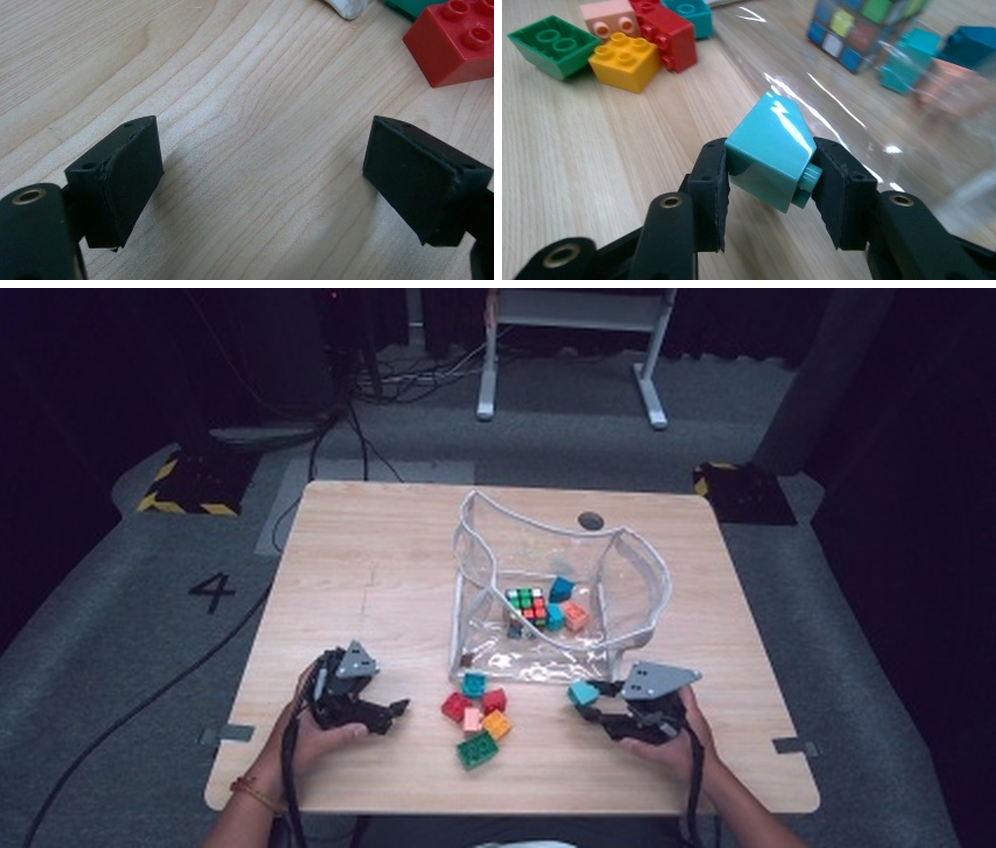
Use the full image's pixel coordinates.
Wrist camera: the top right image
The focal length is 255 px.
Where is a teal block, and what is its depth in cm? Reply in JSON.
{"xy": [772, 154], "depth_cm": 7.7}
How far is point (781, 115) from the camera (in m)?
0.08
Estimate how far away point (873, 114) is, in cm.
17.2
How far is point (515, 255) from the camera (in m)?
0.11
